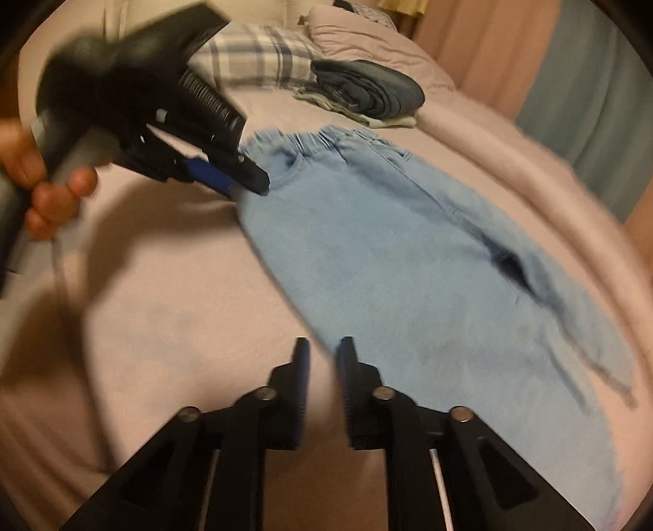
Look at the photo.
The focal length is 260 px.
What is the true 3D distance from the surface at (475, 417) to the surface at (498, 136)?

approximately 62.6 cm

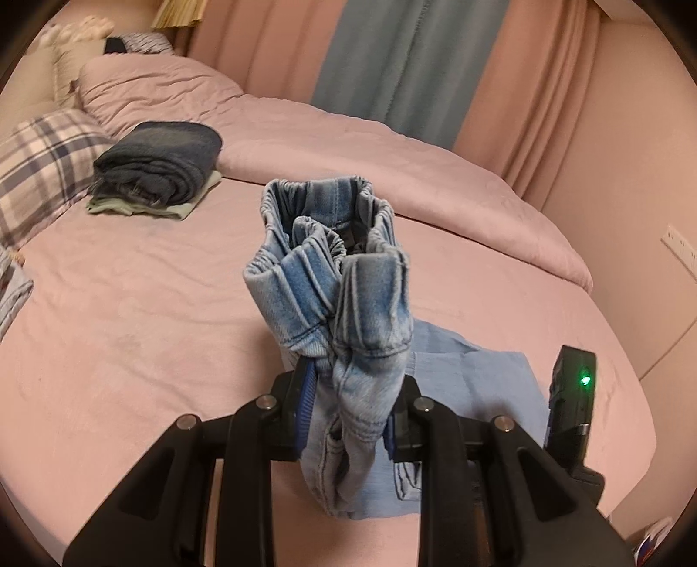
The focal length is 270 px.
What is the true 3D distance from the surface at (471, 86) to the surface at (273, 354)?

approximately 143.7 cm

